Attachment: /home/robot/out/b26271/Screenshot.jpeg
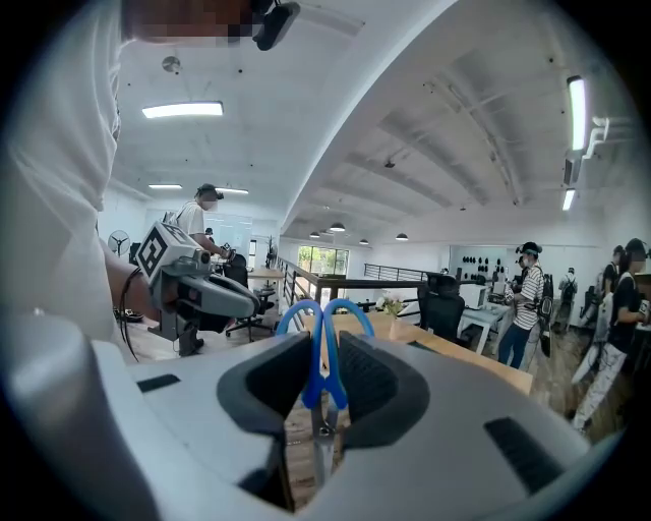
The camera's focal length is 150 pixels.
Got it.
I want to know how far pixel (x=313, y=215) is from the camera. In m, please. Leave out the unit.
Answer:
6.30
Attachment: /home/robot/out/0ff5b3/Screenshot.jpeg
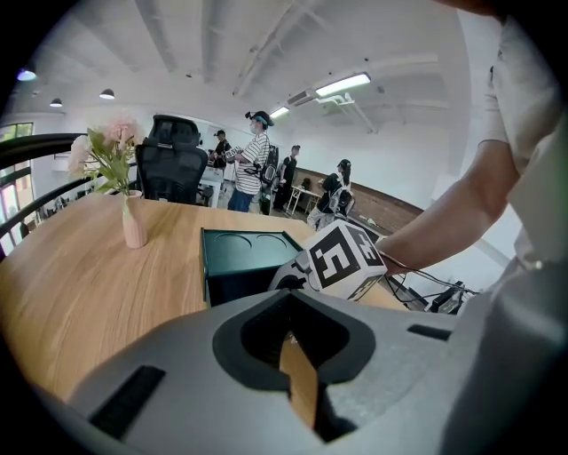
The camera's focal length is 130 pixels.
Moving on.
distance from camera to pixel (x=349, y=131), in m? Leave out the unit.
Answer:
3.09
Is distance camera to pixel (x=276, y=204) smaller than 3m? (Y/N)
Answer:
N
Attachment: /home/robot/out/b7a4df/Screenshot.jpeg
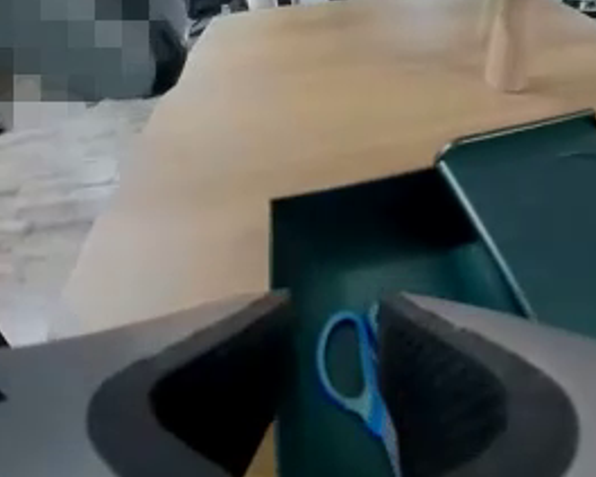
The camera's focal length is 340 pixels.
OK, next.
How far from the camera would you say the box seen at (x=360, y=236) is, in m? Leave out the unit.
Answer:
0.25
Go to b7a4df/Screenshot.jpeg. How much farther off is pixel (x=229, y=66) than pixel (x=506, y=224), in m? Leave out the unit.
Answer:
0.32
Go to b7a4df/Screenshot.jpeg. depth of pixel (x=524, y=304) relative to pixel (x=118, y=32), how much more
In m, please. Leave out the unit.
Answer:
0.06
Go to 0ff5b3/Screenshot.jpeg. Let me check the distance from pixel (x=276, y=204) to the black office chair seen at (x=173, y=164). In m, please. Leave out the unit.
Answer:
3.41
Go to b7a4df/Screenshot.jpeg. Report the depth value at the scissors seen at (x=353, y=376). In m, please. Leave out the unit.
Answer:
0.21
